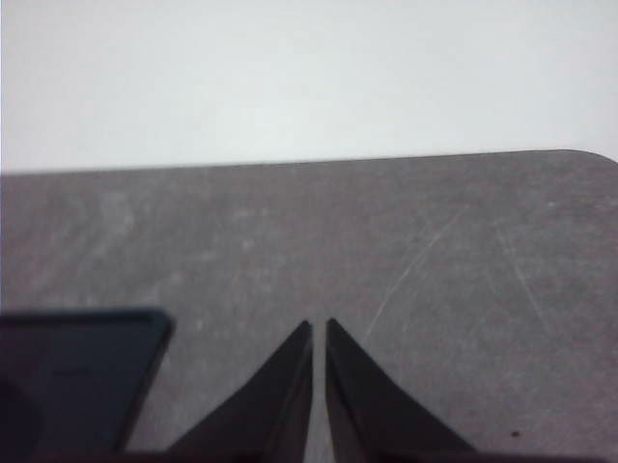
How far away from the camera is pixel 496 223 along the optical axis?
0.517 metres

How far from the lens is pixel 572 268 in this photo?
429 mm

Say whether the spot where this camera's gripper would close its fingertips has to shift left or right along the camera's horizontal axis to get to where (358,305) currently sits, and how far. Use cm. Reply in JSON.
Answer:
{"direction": "right", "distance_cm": 3.6}

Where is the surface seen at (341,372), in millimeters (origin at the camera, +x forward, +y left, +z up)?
(91, -5, -30)

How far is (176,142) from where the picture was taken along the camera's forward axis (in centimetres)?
70.1

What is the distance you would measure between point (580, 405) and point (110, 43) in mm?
696

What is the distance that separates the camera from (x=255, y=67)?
651 millimetres

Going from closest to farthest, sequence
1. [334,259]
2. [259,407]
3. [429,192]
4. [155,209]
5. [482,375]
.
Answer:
[259,407] < [482,375] < [334,259] < [155,209] < [429,192]

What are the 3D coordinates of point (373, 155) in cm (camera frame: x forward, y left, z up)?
(71.7, -9.3, 12.3)

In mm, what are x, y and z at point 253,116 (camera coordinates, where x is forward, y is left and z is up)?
(686, 99, 180)

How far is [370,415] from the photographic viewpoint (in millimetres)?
75

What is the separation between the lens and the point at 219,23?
622 millimetres

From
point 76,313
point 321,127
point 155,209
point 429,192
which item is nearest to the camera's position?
point 76,313

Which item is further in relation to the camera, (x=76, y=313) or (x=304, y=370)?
(x=76, y=313)

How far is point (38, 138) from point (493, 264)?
2.266 ft

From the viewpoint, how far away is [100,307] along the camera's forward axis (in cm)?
38.2

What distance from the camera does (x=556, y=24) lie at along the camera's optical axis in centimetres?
63.0

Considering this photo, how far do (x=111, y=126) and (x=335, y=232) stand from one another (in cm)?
42.3

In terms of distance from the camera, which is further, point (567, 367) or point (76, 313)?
point (76, 313)

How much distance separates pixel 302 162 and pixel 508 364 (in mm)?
488

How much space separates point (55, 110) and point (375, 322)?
0.605 metres

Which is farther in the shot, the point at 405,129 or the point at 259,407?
the point at 405,129

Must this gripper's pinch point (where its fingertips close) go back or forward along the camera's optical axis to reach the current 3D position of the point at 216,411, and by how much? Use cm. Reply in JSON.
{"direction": "back", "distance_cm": 4.6}

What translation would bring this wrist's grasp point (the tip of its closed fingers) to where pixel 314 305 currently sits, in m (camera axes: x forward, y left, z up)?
(0.259, 0.003, -0.037)

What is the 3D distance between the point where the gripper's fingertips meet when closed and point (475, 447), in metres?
0.193

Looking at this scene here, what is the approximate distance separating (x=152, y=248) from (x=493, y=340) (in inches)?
13.78

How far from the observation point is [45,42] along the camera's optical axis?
62.4cm
